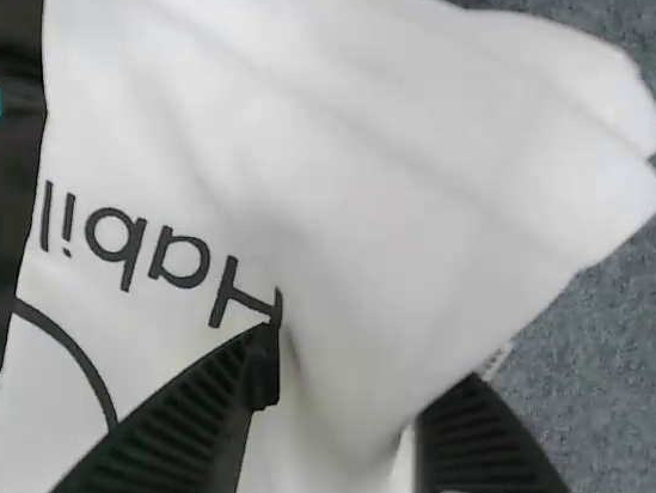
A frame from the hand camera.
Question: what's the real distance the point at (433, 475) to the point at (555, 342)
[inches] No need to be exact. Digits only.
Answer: 10

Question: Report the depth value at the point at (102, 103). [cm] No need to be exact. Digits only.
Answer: 14

